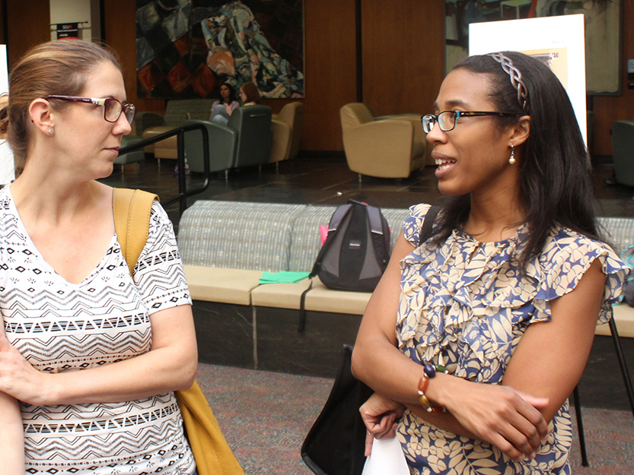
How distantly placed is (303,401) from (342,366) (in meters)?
2.02

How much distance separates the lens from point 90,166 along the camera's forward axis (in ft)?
4.49

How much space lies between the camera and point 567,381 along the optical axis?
1385 mm

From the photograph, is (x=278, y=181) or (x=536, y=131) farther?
(x=278, y=181)

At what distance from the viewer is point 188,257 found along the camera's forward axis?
482 cm

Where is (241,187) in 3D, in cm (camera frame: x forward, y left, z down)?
(854, 84, -56)

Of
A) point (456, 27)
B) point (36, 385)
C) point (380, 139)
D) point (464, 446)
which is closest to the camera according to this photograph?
point (36, 385)

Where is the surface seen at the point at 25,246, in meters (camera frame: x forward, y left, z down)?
(1.34, 0.52, 0.02)

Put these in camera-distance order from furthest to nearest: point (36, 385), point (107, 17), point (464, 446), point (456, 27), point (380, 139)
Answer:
point (107, 17) → point (456, 27) → point (380, 139) → point (464, 446) → point (36, 385)

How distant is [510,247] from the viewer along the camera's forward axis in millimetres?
1483

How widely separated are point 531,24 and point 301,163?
856 cm

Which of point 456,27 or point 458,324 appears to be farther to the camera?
point 456,27

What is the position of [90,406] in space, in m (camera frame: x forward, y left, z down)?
(1.34, 0.40, 0.30)

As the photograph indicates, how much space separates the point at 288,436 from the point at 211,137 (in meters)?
6.54

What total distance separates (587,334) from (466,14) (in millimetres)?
10083

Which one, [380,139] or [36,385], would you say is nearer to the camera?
[36,385]

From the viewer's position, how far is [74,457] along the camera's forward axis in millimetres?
1323

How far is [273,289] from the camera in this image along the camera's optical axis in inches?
159

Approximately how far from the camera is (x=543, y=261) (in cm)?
143

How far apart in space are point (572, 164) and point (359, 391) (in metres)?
0.62

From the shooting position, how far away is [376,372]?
1.50m

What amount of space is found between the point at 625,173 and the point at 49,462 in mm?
7305

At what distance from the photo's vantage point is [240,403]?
3.57 meters
